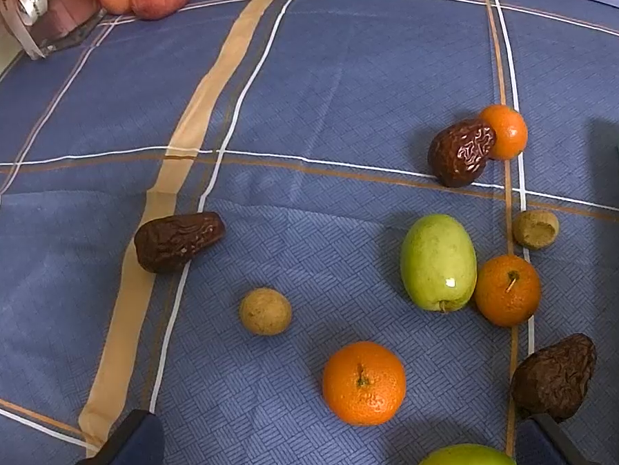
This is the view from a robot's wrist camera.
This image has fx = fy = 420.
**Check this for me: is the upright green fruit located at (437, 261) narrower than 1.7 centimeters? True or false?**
False

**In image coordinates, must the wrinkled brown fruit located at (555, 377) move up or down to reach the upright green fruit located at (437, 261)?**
Up

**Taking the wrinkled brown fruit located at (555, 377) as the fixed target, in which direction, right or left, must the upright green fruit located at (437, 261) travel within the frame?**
Right

